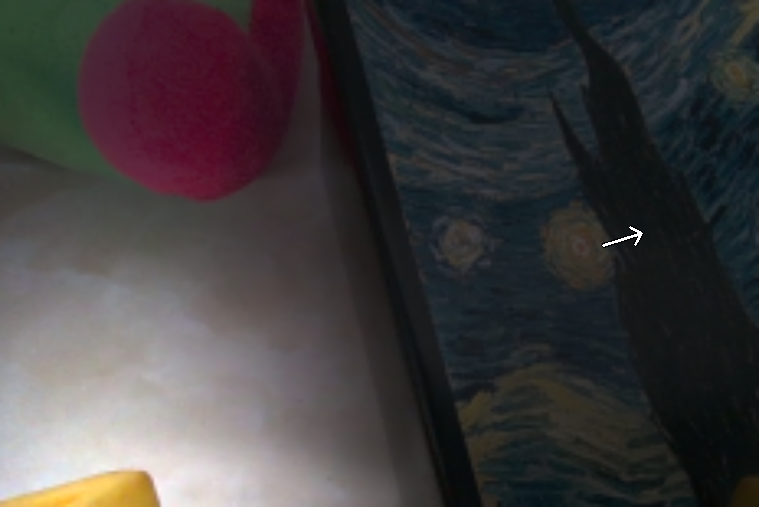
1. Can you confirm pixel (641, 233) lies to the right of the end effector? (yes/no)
Yes
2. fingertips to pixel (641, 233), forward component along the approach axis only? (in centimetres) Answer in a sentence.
Pixel (641, 233) lies ahead of the gripper tips, along the gripper axis, by 2.9 cm.
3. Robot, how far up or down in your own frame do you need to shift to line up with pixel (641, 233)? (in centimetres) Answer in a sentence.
According to the wrist camera, pixel (641, 233) sits relative to the claw's center line at 3.7 cm up.
